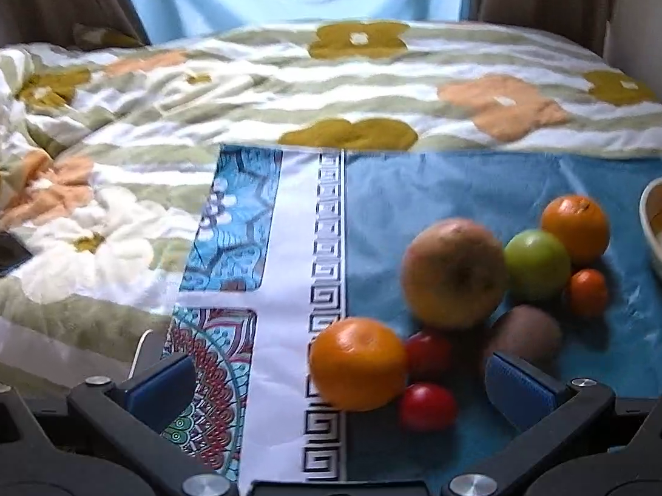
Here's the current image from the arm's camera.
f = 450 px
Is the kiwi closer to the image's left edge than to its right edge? no
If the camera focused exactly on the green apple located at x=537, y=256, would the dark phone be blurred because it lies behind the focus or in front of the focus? behind the focus
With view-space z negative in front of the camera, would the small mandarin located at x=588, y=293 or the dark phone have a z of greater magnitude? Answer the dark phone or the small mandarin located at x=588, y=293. the dark phone
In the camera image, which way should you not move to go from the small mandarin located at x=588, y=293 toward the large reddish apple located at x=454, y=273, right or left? right
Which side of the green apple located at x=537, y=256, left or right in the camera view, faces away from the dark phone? right
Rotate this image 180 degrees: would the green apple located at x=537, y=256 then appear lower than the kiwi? yes
